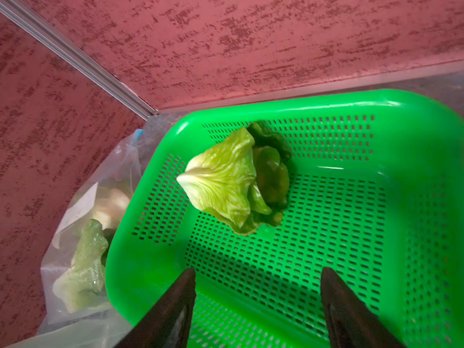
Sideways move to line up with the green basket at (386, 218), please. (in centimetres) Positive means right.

15

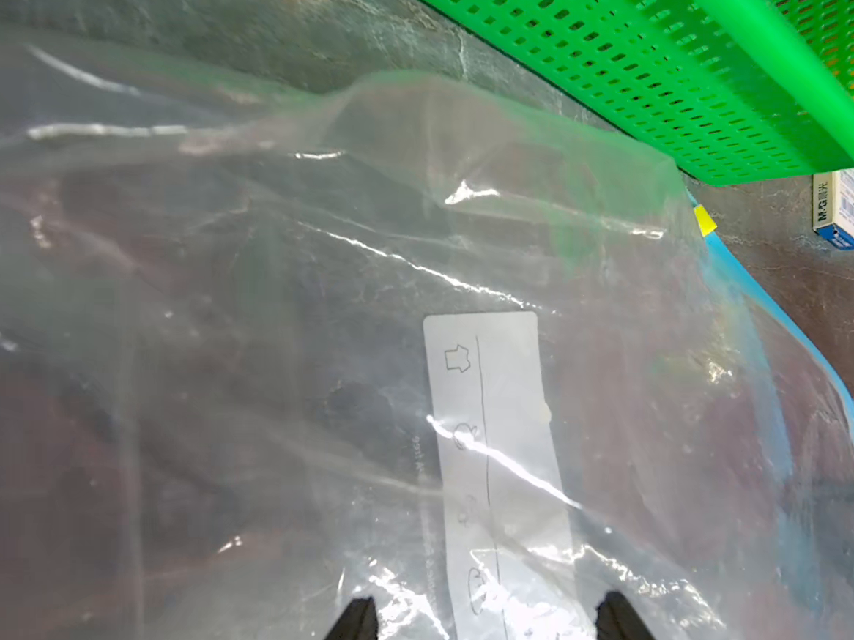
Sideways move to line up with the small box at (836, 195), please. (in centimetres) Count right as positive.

26

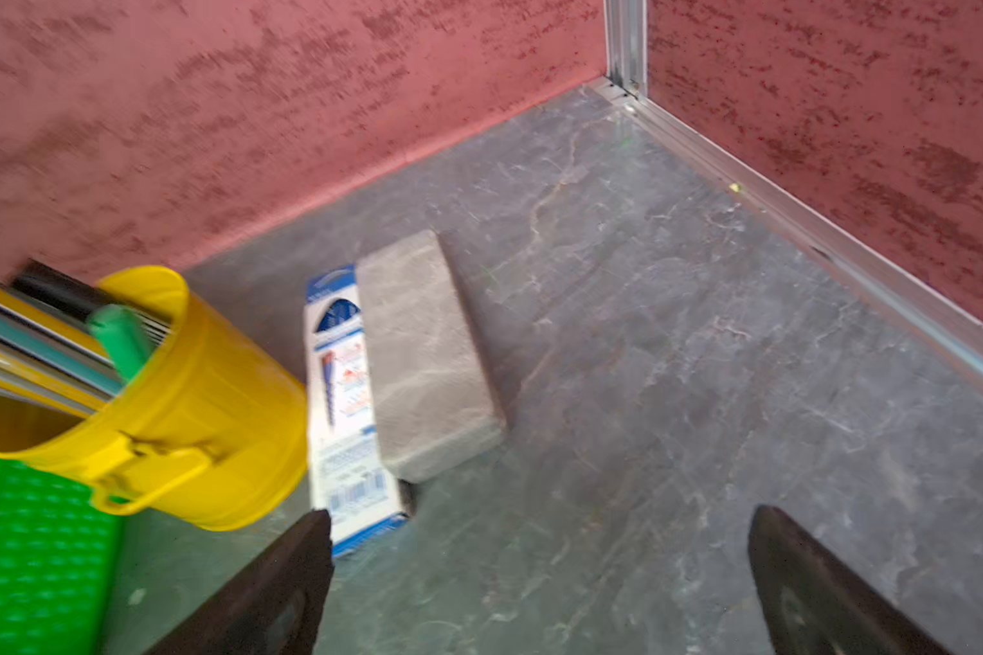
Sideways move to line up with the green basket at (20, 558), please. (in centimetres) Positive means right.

-24

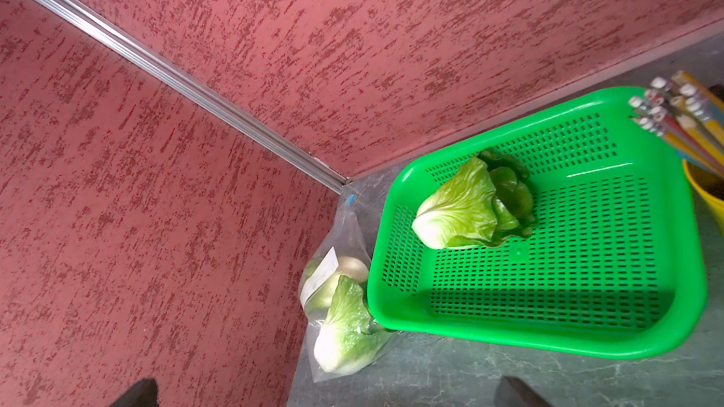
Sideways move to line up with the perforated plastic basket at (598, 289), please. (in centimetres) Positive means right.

31

